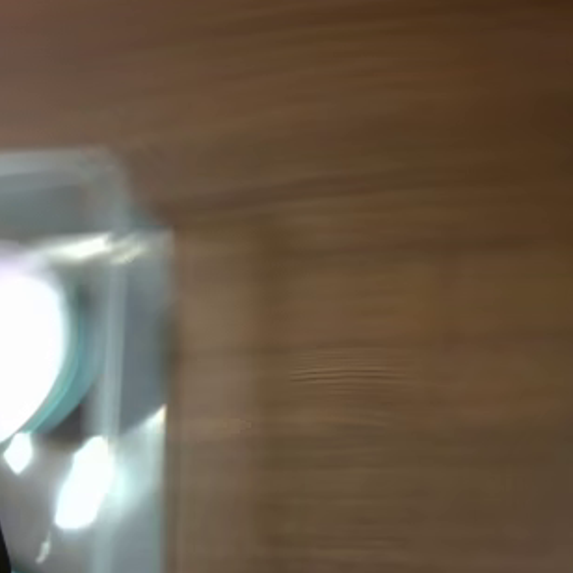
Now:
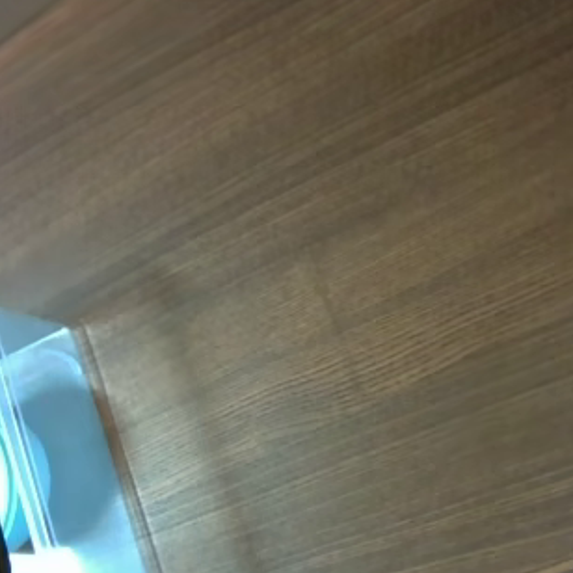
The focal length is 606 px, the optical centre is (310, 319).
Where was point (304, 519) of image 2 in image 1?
[340, 510]
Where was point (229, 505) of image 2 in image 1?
[266, 470]
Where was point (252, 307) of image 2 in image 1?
[359, 287]
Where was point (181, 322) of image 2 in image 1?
[281, 274]
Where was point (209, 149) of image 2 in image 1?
[369, 117]
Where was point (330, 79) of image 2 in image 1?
[516, 96]
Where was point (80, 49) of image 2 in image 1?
out of view
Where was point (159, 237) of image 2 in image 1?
[287, 182]
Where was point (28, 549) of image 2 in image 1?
[43, 438]
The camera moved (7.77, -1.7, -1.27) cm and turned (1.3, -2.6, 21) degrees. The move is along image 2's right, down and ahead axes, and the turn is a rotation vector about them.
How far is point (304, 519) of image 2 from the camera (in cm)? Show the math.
Same point in image 1: (340, 510)
Lens distortion: small
Corrected for the turn = (340, 510) rotated by (-1.3, 2.6, -21) degrees = (437, 497)
Disparity in x = 437 - 304 = 133 px
Pixels from centre = 437 - 310 = 127 px
Depth = (focal length * move right - pixels from centre * move ahead) / disparity = (606 * 7.77 - 127 * (-1.27)) / 133 = (4708.62 - (-161.29)) / 133 = 4869.91 / 133 = 36.6 cm
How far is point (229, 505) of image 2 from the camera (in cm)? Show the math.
Same point in image 1: (266, 470)
Lens distortion: small
Corrected for the turn = (266, 470) rotated by (-1.3, 2.6, -21) degrees = (353, 485)
Disparity in x = 353 - 229 = 124 px
Pixels from centre = 353 - 310 = 43 px
Depth = (focal length * move right - pixels from centre * move ahead) / disparity = (606 * 7.77 - 43 * (-1.27)) / 124 = (4708.62 - (-54.61)) / 124 = 4763.23 / 124 = 38.4 cm
